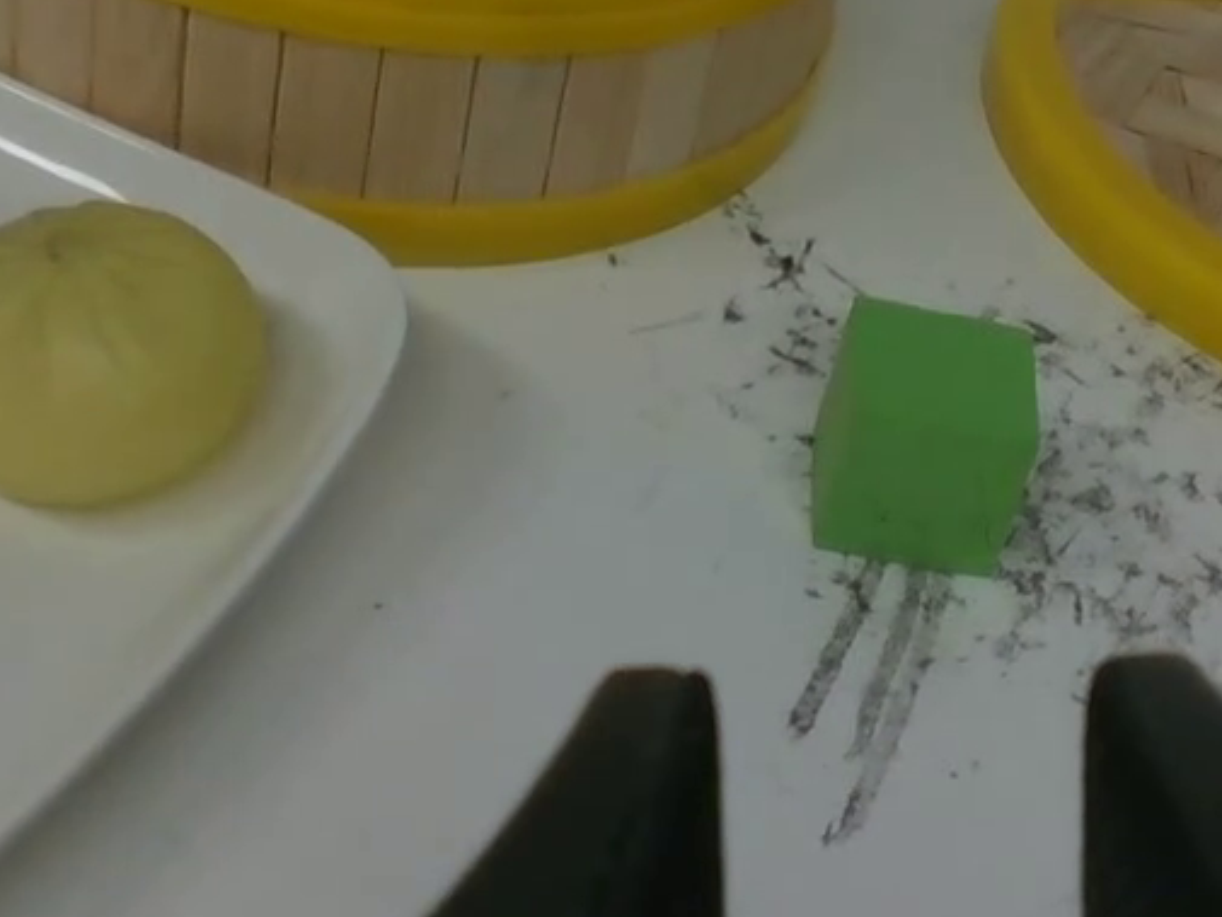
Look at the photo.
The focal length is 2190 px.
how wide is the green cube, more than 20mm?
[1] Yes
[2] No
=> 1
